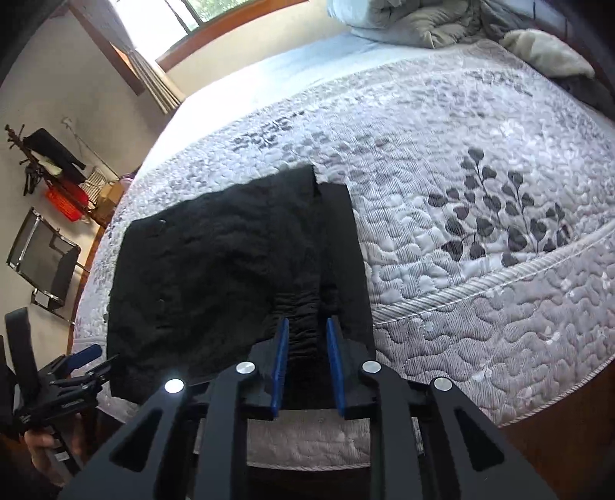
Compute the depth of the spot at pixel (407,356) in camera coordinates. In cm, please.
18.0 cm

Give the depth of the spot at pixel (435,240) relative to the camera. In cm, please.
21.2 cm

Estimate depth: the spot at pixel (267,330). In cm, please.
16.2 cm

Say the depth of the spot at pixel (302,151). In cm, please.
35.7 cm

what depth is the spot at pixel (258,272) at
In cm, please.
17.4 cm

What depth does the camera see the spot at pixel (421,381) at in cm?
16.3 cm

Quick one: depth of the spot at pixel (501,186) in cm?
19.8 cm

